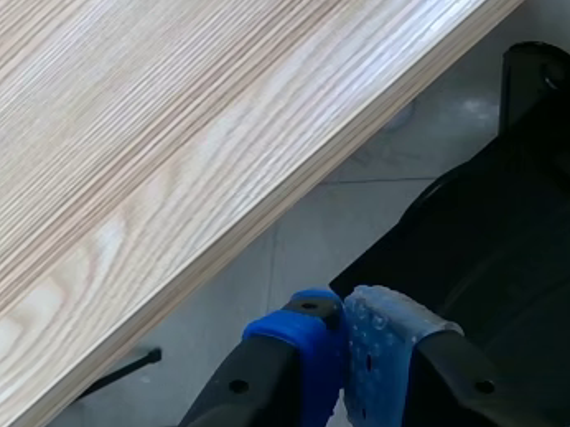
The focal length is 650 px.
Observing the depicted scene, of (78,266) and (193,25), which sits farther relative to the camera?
(193,25)

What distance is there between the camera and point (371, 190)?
3.146ft

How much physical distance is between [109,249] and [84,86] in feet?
0.23

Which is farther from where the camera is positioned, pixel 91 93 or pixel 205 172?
pixel 91 93

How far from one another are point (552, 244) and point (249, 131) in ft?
0.80

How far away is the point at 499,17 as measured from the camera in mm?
221

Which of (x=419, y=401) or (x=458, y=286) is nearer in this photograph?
(x=419, y=401)

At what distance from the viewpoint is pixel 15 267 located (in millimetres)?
238

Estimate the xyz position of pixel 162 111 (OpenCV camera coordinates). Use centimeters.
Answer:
(-4.4, -3.6, 24.0)

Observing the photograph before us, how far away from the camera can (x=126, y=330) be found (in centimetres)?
21.7

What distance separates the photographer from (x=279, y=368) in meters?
0.09

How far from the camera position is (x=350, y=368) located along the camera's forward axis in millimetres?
122

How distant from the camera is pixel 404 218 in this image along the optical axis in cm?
43.4

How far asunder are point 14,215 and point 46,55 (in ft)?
0.22

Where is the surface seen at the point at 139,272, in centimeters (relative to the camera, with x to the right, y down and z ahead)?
(-4.9, 2.0, 22.0)

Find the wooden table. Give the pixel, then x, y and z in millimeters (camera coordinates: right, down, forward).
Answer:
(7, 129), at (-110, -33, 263)

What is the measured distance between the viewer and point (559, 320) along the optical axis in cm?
37.2

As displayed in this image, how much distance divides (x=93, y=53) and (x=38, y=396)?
0.13 metres
